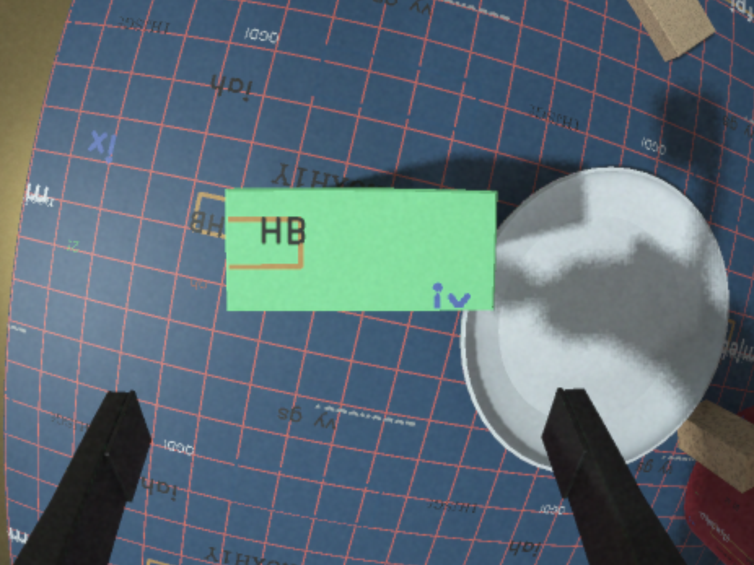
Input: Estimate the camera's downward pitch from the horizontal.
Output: 81 degrees
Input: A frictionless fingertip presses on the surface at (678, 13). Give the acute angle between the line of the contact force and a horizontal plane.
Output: 90 degrees
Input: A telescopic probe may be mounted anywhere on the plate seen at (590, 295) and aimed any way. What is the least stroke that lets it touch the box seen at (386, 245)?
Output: 29 mm
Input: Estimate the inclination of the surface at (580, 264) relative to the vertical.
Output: 90 degrees
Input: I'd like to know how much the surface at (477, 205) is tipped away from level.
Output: 0 degrees
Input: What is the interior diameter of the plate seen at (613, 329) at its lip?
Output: 177 mm
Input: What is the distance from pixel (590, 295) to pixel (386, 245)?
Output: 204 mm
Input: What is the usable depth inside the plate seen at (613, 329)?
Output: 20 mm
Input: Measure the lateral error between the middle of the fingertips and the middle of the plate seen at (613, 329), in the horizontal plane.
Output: 157 mm
